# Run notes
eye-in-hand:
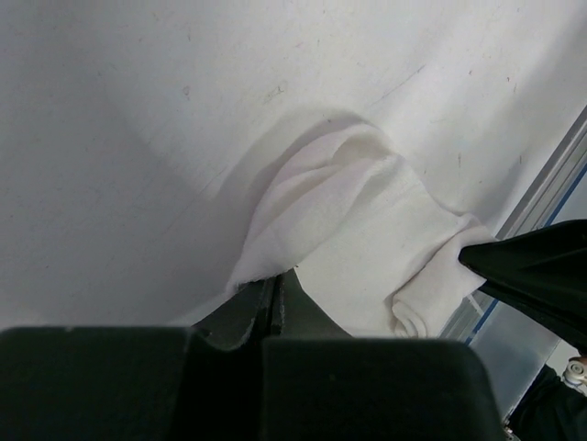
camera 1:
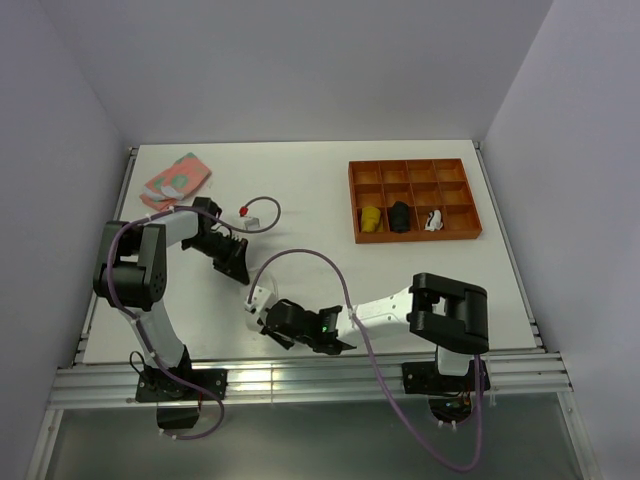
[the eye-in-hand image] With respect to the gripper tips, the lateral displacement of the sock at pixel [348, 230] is 3 cm to the right.
